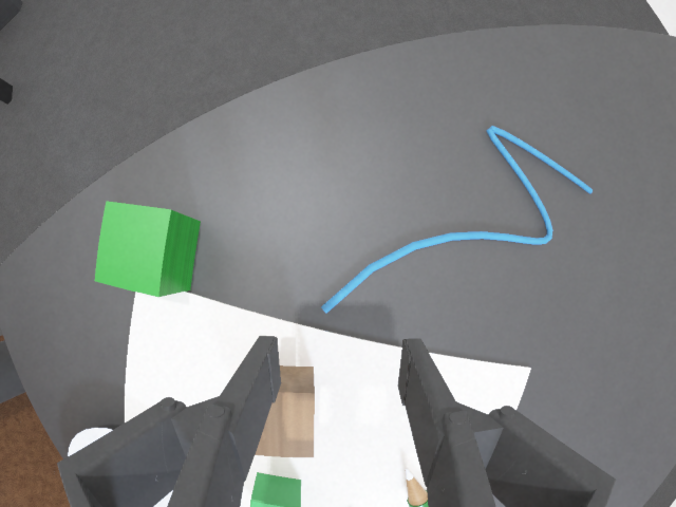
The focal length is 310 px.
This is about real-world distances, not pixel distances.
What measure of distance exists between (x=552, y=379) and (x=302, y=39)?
3.583 ft

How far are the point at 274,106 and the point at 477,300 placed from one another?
0.611 ft

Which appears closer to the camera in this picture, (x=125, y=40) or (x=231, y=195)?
(x=231, y=195)

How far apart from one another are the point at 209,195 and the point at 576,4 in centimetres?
230.1

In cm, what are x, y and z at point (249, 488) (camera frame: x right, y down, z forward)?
(-6.3, 16.9, 16.9)

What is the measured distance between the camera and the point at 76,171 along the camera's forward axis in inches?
30.24

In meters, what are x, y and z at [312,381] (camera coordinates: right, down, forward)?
(-0.014, 0.068, 0.152)

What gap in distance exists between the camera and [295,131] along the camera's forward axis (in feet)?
0.598

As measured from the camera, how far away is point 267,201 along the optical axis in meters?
0.180

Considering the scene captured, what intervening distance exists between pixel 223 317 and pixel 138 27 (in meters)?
1.330

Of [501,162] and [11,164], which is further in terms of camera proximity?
[11,164]

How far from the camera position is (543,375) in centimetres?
19.4

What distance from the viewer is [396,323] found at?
0.604ft

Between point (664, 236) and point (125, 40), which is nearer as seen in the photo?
point (664, 236)

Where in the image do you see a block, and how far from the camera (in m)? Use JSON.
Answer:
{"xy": [146, 249], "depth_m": 0.131}

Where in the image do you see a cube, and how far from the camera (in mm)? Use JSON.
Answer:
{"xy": [276, 491], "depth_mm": 153}

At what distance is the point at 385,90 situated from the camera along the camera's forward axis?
0.619 ft

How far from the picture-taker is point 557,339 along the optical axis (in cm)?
19.6

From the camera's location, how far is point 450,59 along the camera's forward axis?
0.195m
